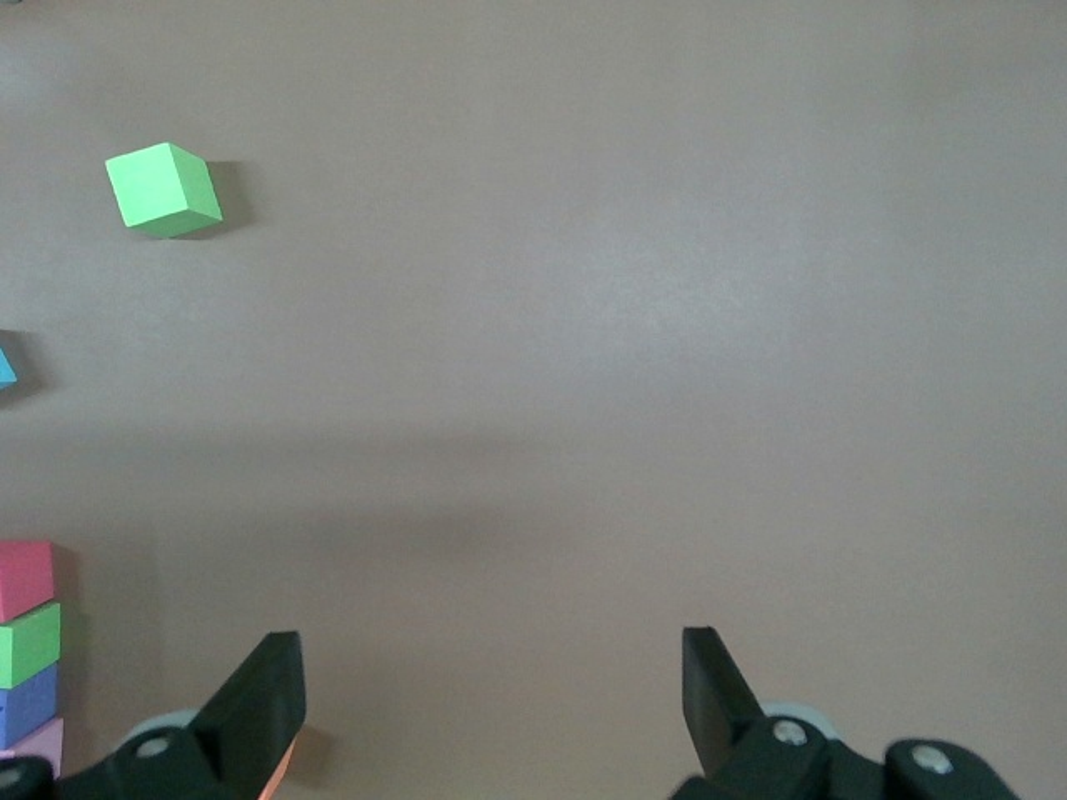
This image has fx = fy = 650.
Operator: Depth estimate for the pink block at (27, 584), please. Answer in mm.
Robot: roughly 624 millimeters
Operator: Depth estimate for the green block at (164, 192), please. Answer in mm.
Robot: roughly 563 millimeters
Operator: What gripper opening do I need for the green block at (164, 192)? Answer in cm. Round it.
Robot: roughly 8 centimeters
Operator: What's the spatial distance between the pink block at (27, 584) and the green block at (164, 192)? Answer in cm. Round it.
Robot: roughly 40 centimeters
